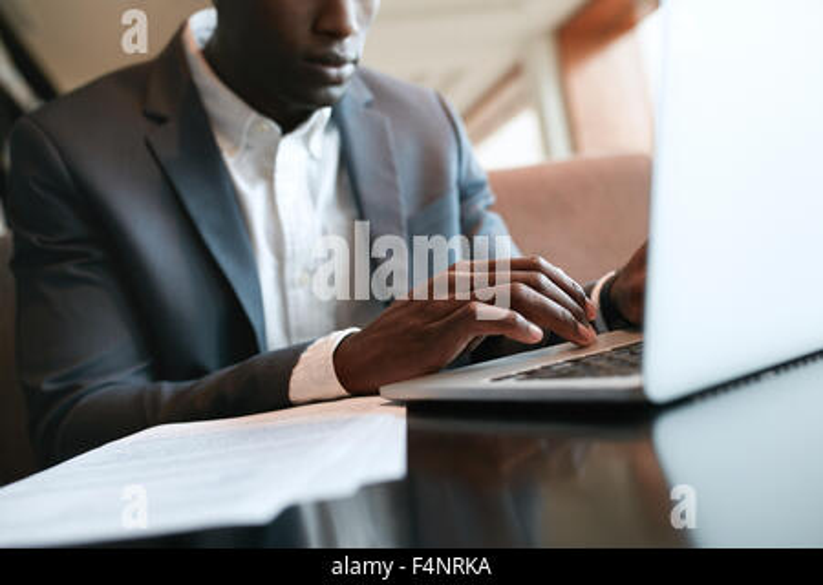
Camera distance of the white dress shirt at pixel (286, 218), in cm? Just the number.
139.5
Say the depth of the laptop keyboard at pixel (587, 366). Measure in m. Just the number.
0.853
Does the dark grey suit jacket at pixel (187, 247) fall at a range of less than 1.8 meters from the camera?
Yep.
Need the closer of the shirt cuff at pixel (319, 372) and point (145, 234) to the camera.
shirt cuff at pixel (319, 372)
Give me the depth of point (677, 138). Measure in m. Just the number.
0.734
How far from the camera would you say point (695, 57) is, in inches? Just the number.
29.2
